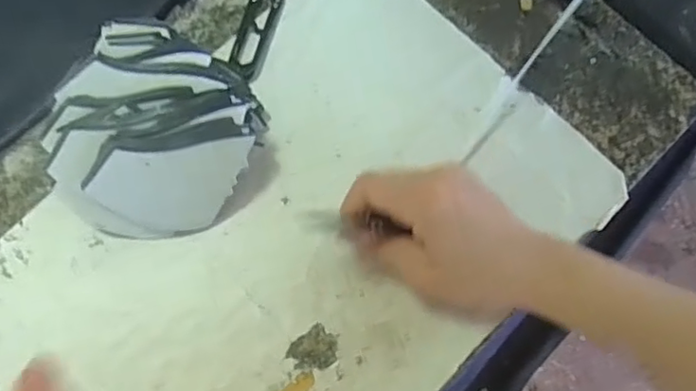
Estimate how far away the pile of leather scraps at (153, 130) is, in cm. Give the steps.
Endpoints: (201, 48), (92, 226)
Actual size ≈ 12.7 cm
Size in pixels = √((201 − 92)² + (226 − 48)²) = 209 px
Focal length ≈ 610 px
Distance = focal length × actual size / size in pixels = 610 × 12.7 / 209 = 37.1 cm
